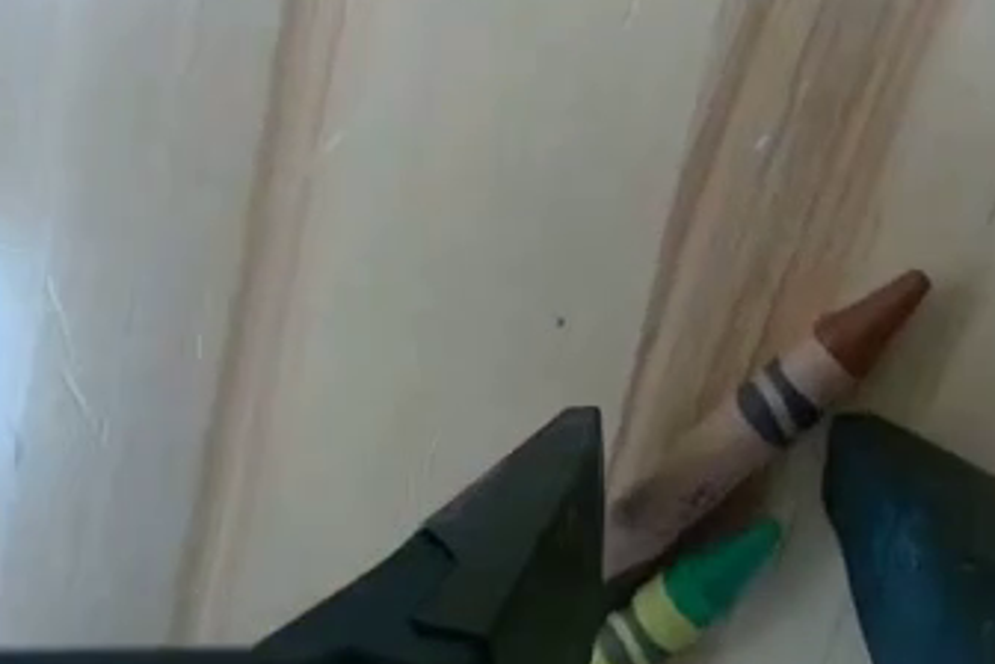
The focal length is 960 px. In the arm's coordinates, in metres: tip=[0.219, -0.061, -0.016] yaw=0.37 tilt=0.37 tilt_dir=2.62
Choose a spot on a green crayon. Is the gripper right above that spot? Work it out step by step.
Green crayon: at (685, 606)
Where the gripper would land: (727, 453)
Gap right in the picture ≈ -0.004 m
Gap up in the picture ≈ -0.016 m
Picture right, in the arm's axes = (cos(yaw), sin(yaw)) = (cos(0.37), sin(0.37)) = (0.932, 0.362)
Picture up, in the arm's axes = (-sin(yaw), cos(yaw)) = (-0.362, 0.932)
Move = gap right · picture right + gap up · picture up = -0.004 · (0.932, 0.362) + (-0.016) · (-0.362, 0.932) = (0.002, -0.016) m
Target = tip + move = (0.219, -0.061) + (0.002, -0.016) = (0.221, -0.077) m
Length of the move = √(0.002² + (-0.016)²) = 0.016 m
Lined up (within 0.02 m)? 0.016 < 0.02, so yes
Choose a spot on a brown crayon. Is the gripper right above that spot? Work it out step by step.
Brown crayon: at (795, 386)
Where the gripper would land: (727, 453)
Gap right in the picture ≈ 0.008 m
Gap up in the picture ≈ 0.009 m
Picture right, in the arm's axes = (cos(yaw), sin(yaw)) = (cos(0.37), sin(0.37)) = (0.932, 0.362)
Picture up, in the arm's axes = (-sin(yaw), cos(yaw)) = (-0.362, 0.932)
Move = gap right · picture right + gap up · picture up = 0.008 · (0.932, 0.362) + 0.009 · (-0.362, 0.932) = (0.004, 0.011) m
Target = tip + move = (0.219, -0.061) + (0.004, 0.011) = (0.223, -0.050) m
Length of the move = √(0.004² + 0.011²) = 0.012 m
Lined up (within 0.02 m)? 0.012 < 0.02, so yes
